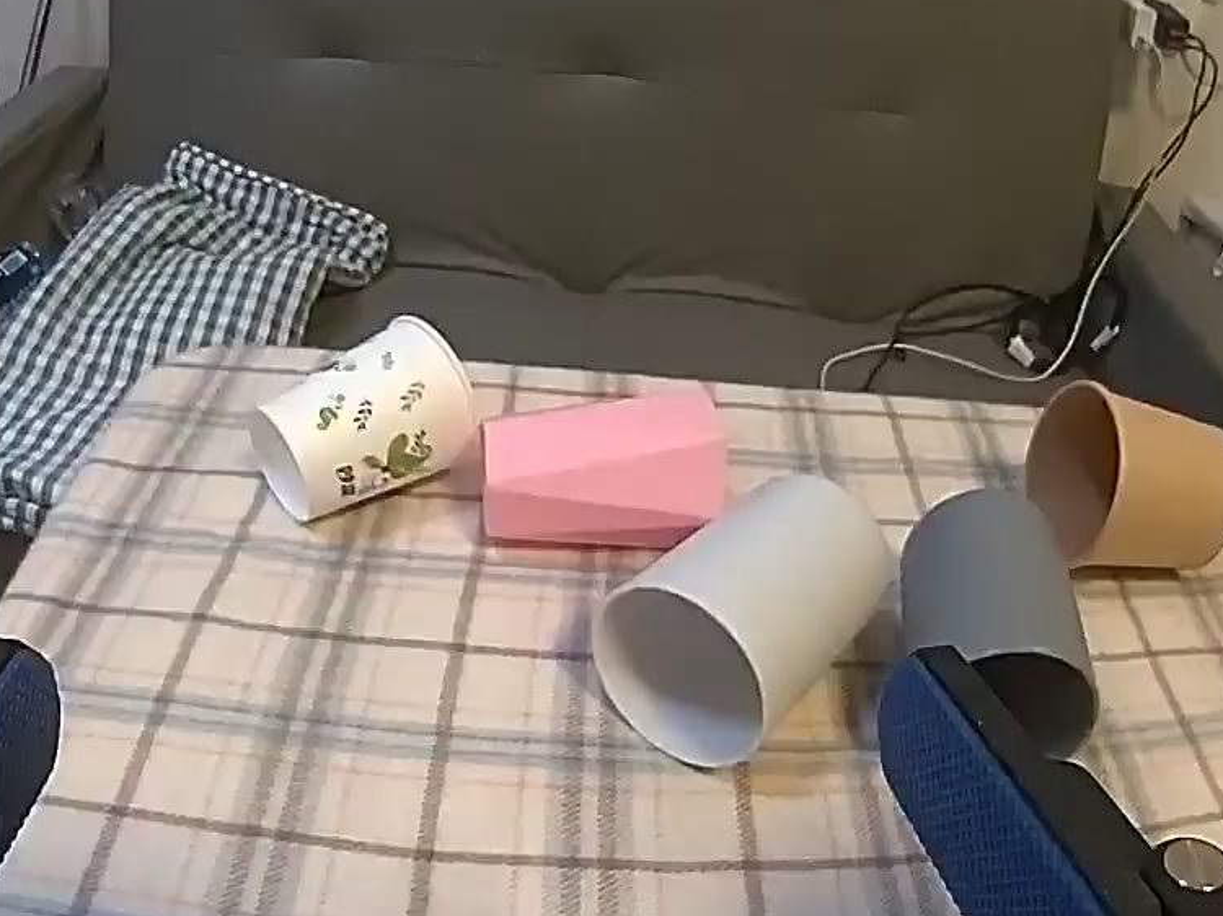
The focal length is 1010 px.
If something were placed exactly halfway between the plain white cup at pixel [741, 616] and the tan paper cup at pixel [1135, 475], would it appear to the right of the plain white cup at pixel [741, 616]? Answer: yes
If the robot collected items in top-down order as shown in the photo, which of the grey cup at pixel [1002, 597] or the white leaf-print cup at pixel [357, 418] would be collected later? Answer: the grey cup
Someone meant to say 'the right one' of the white leaf-print cup at pixel [357, 418] and the plain white cup at pixel [741, 616], as the camera sees them, but said 'the left one' by mistake. Which did they intend, the plain white cup at pixel [741, 616] or the white leaf-print cup at pixel [357, 418]? Answer: the plain white cup
If the pink faceted cup at pixel [605, 466] were nudged slightly rightward in the image, would it get farther sideways from the white leaf-print cup at pixel [357, 418]? Answer: yes
If this image were displayed normally, would the tan paper cup at pixel [1135, 475] show up on the left or right half? Answer: right
If the photo were a map with north at the top, would the plain white cup at pixel [741, 616] be north of the tan paper cup at pixel [1135, 475]? Answer: no
